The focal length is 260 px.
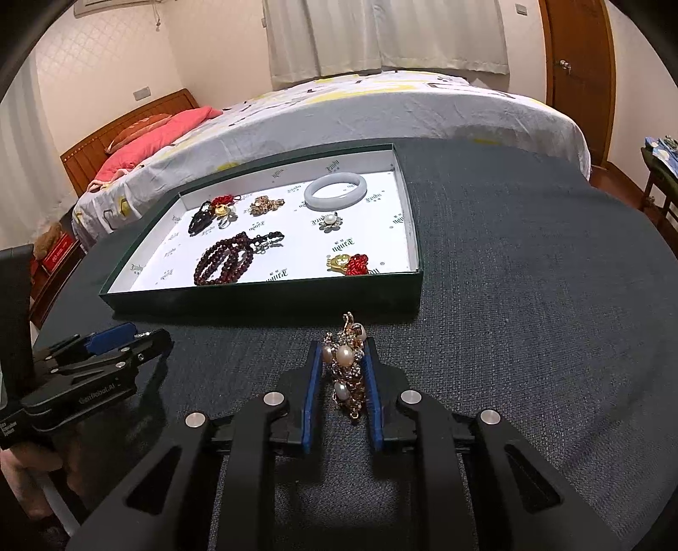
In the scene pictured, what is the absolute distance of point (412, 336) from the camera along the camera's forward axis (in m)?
0.146

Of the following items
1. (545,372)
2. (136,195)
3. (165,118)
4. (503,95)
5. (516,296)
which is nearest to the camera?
(545,372)

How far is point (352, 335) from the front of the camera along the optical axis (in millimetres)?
126

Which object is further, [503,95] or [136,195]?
[136,195]

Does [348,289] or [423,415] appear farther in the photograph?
[348,289]

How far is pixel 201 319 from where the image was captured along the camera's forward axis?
188 mm

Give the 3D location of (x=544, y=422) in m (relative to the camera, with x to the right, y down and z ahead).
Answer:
(0.106, 0.073, 0.091)

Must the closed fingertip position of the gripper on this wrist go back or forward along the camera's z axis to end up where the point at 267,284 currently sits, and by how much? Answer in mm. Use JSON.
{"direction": "forward", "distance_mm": 19}

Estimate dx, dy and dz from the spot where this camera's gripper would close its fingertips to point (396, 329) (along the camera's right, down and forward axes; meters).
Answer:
(0.031, -0.009, 0.023)

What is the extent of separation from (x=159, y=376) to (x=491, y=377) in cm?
22.8

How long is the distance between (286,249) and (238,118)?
0.783 meters

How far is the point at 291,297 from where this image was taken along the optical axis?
15.6cm

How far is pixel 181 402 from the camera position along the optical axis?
0.140 m

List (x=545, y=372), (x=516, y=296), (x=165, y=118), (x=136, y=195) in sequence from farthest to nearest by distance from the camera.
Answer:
(x=165, y=118), (x=136, y=195), (x=516, y=296), (x=545, y=372)

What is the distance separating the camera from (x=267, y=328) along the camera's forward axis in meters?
0.171

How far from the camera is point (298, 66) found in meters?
1.326

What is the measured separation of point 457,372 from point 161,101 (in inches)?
94.02

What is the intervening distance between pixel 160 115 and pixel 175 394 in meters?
1.718

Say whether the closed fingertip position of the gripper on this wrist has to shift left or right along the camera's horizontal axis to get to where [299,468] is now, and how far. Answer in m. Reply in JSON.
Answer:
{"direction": "left", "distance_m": 0.023}

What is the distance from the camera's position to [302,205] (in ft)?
0.884

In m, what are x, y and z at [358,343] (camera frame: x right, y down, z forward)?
(0.007, 0.028, 0.122)

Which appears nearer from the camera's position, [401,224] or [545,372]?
[545,372]

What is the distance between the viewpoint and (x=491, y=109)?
0.351 metres

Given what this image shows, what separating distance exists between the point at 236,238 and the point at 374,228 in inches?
5.17

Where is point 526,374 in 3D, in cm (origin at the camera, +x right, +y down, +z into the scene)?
(10.3, 5.1, 11.2)

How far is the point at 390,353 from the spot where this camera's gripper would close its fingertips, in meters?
0.029

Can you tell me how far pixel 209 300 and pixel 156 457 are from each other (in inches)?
5.36
